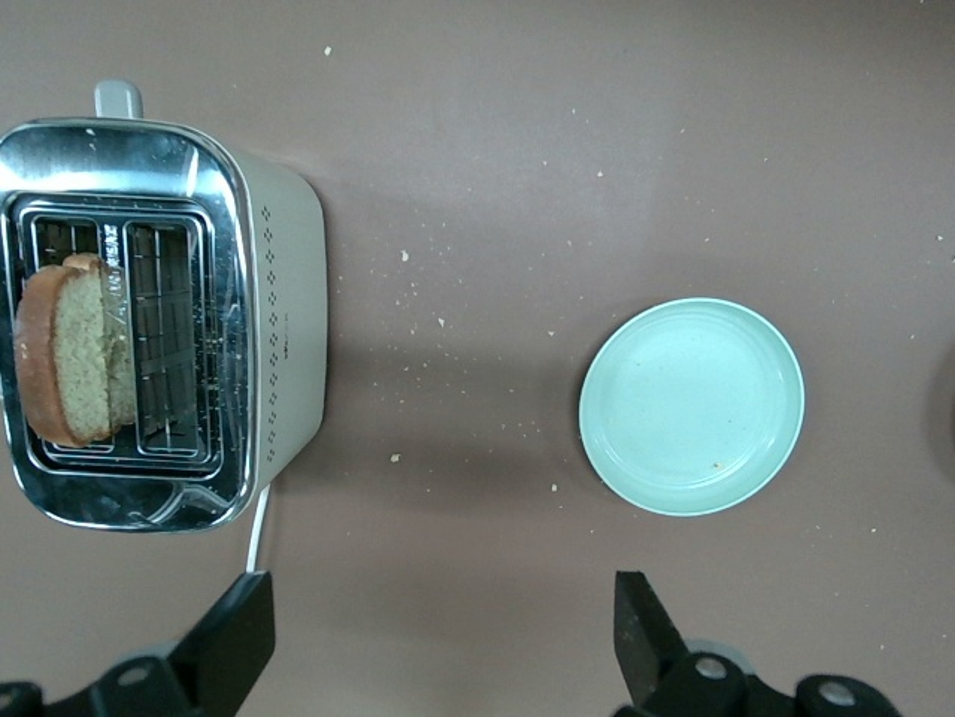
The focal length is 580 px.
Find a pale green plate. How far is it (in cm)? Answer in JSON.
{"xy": [694, 392], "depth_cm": 52.1}
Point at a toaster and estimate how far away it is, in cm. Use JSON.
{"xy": [206, 230], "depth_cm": 32.5}
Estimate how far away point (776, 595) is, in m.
0.57
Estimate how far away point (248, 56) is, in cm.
47.4
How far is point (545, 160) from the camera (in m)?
0.49
